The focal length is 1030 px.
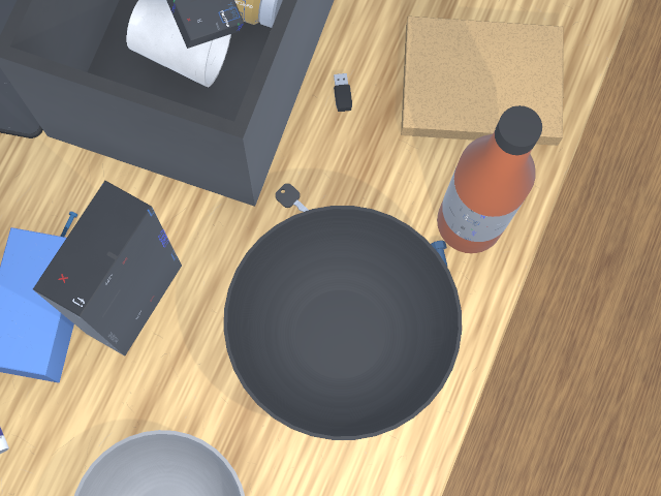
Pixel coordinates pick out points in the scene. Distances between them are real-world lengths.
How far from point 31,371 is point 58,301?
0.466 feet

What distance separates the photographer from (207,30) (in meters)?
0.816

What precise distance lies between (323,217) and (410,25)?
0.706ft

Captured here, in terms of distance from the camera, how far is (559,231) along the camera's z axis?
1573 mm

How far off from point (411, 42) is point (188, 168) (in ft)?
0.781

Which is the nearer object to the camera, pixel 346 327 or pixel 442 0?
pixel 346 327

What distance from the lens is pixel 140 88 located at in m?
0.947

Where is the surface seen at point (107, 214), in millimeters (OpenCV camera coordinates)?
(-158, -24, 733)

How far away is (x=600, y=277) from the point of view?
1.555 metres

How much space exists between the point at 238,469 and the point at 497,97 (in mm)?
401

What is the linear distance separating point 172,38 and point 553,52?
345mm

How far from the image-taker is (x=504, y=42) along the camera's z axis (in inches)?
37.21

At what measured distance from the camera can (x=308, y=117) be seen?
3.104 feet

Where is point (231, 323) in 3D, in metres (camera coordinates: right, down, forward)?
(-0.080, 0.062, 0.836)

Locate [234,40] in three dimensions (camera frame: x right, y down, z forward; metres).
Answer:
(-0.089, -0.193, 0.961)

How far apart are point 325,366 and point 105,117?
277mm

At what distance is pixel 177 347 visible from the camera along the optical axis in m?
0.890

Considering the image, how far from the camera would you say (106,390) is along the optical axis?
0.879 meters

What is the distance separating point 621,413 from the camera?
1.503 meters
